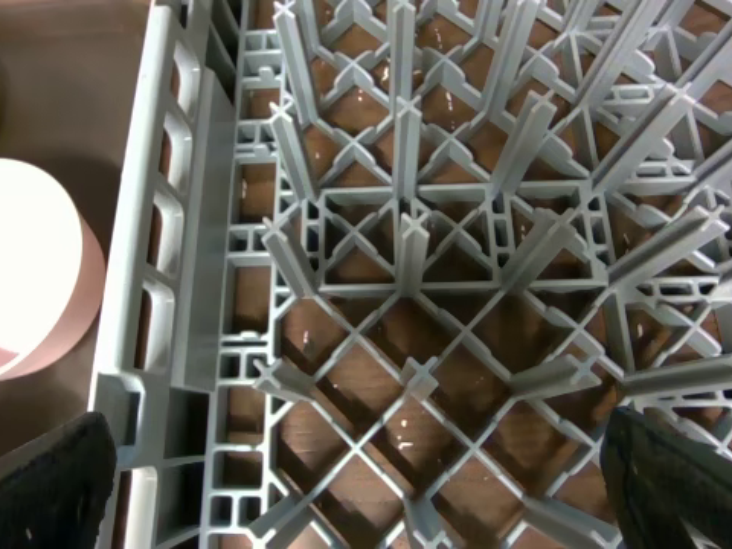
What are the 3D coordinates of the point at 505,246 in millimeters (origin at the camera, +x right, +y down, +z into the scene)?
(74, -15, 265)

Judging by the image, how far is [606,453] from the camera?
0.093m

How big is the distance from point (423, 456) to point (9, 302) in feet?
0.801

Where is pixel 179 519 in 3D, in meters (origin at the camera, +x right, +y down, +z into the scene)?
(-0.083, 0.108, 0.215)

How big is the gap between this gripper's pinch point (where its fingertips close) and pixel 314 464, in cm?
16.3

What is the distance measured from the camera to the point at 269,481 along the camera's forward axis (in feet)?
0.760

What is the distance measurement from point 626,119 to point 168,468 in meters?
0.300

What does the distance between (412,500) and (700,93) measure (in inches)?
10.74

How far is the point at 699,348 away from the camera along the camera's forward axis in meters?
0.244

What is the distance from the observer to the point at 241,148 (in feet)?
0.944

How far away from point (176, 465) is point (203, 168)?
138mm

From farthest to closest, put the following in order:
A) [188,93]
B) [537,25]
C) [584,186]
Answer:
1. [537,25]
2. [584,186]
3. [188,93]

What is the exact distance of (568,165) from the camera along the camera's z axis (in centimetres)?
27.6

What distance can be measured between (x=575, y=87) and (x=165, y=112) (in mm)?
231

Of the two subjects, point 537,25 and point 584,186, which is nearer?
point 584,186

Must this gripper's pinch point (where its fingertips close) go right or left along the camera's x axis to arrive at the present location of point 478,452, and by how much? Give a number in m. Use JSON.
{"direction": "right", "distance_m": 0.057}

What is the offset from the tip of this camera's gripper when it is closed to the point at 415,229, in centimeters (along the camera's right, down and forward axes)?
(2.2, -5.1, 8.7)

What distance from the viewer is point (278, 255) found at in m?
0.202

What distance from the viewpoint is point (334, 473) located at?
23.9cm

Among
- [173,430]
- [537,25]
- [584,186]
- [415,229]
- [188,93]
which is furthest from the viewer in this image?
[537,25]

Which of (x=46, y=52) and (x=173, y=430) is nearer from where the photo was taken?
(x=173, y=430)

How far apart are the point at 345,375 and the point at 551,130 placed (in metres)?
0.181

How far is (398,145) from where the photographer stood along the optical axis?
0.223m

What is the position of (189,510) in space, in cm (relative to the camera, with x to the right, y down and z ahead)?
(-8.2, 11.0, 22.7)

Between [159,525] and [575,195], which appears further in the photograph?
[575,195]

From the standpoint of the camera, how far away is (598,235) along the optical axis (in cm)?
26.7

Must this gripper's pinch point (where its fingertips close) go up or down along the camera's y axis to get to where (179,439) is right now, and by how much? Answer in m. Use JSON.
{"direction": "down", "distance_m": 0.038}
